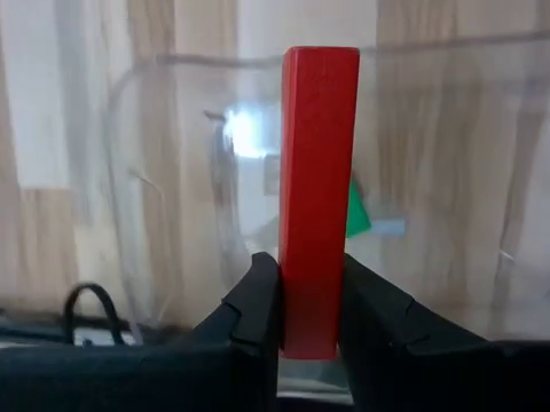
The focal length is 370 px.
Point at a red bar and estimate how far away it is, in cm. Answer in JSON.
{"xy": [320, 68], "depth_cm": 7.9}
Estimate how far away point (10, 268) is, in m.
0.299
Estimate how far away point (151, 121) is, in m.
0.259
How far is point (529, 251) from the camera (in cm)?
24.6
